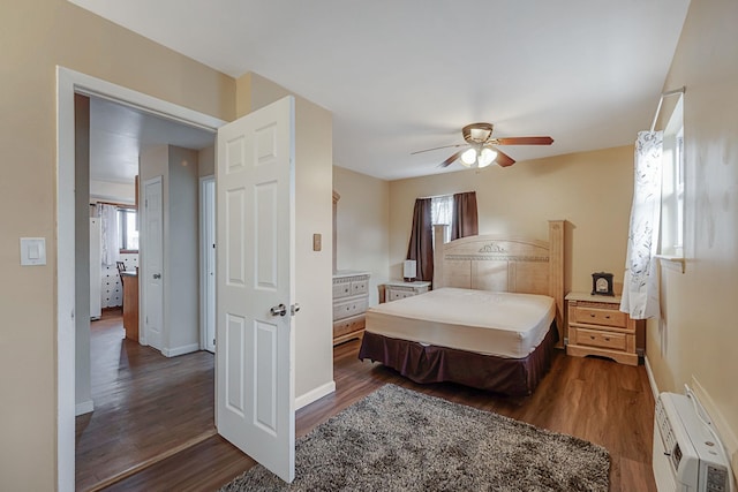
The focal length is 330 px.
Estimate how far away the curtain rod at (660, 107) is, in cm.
189.6
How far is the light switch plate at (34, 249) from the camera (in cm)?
153.9
